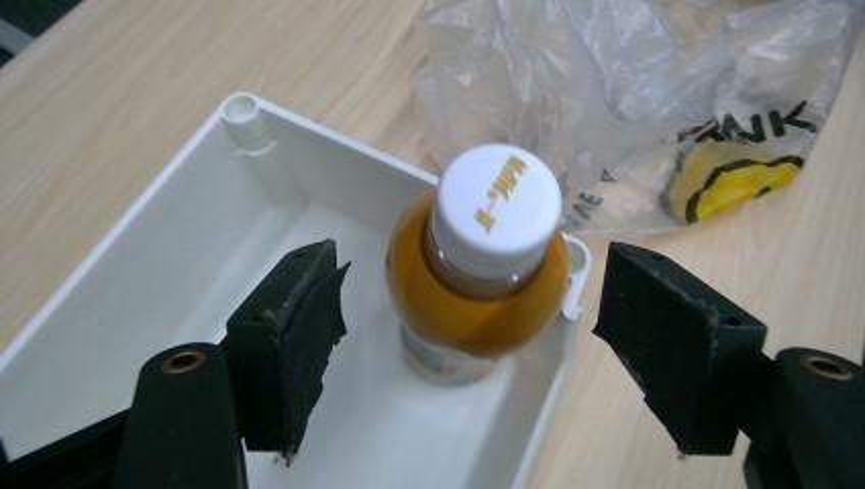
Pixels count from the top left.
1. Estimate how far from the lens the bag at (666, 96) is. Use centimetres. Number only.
24.6
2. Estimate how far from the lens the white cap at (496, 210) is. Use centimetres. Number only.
10.1
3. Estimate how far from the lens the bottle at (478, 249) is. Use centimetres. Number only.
10.0
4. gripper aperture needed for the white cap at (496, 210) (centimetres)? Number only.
2.8
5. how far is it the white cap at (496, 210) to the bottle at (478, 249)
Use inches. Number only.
0.4
